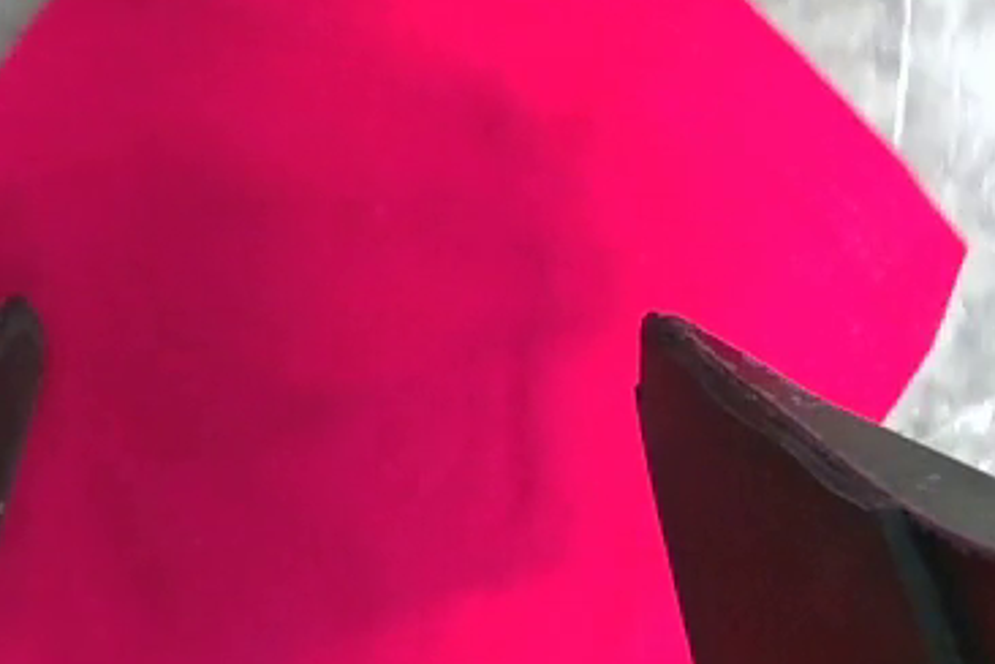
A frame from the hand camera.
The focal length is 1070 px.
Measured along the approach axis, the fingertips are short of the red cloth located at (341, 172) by 3.0 cm.
